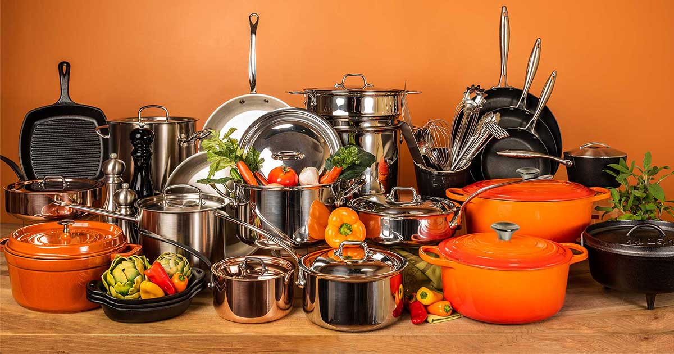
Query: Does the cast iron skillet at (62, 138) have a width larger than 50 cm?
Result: No
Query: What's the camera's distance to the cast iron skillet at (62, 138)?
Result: About 277.6 cm.
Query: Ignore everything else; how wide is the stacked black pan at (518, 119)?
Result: My estimate is 28.5 cm.
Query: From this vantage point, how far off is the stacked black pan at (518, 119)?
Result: Close to 264.4 cm.
